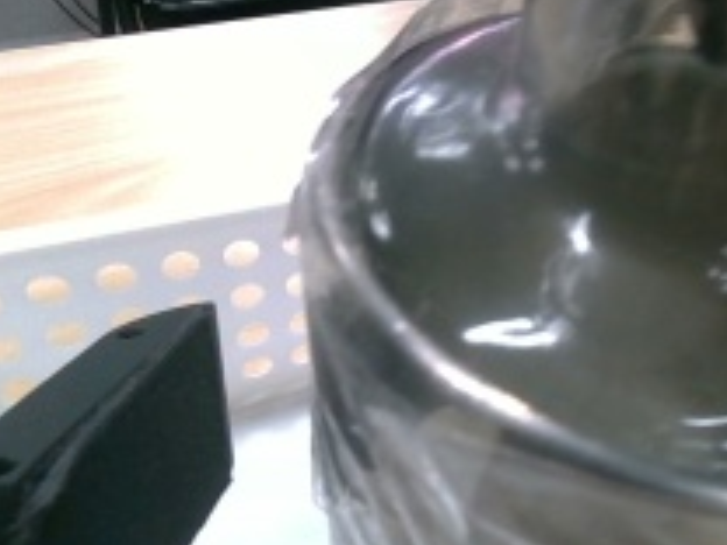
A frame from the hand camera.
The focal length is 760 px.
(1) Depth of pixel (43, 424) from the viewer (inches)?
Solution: 2.8 in
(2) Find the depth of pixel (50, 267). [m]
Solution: 0.175 m
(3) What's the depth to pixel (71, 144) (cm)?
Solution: 31.4 cm
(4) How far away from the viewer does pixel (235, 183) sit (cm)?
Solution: 30.3 cm
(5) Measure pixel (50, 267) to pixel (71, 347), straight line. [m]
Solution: 0.025 m
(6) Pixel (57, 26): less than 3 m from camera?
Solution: yes
